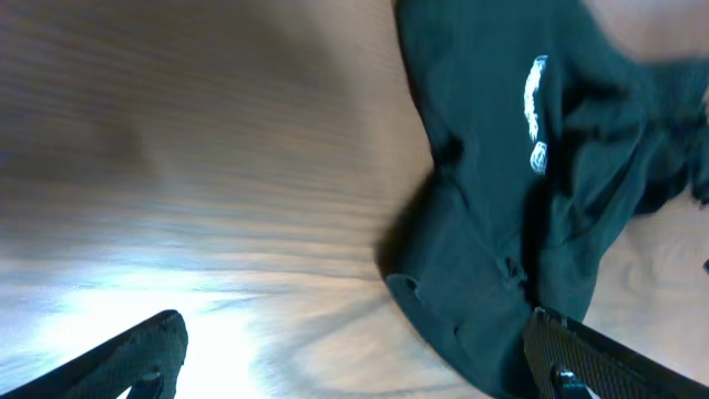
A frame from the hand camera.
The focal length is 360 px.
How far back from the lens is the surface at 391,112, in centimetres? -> Roughly 20.7 centimetres.
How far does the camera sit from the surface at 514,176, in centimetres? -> Its depth is about 27.7 centimetres.
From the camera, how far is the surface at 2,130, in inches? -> I'd say 4.7 inches.
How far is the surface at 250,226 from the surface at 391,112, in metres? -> It's about 0.101 metres.
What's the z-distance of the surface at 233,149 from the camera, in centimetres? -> I'd estimate 16.0 centimetres.
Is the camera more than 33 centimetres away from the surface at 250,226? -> no
